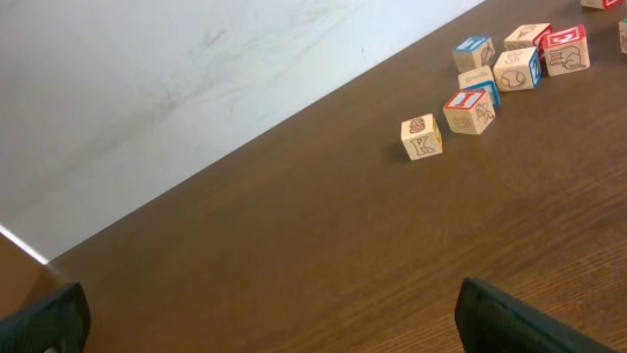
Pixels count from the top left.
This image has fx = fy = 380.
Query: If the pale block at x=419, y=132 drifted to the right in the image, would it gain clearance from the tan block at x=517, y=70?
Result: no
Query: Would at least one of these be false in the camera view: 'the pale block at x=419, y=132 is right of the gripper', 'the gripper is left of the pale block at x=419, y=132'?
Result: no
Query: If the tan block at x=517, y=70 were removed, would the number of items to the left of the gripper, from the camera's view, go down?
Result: no
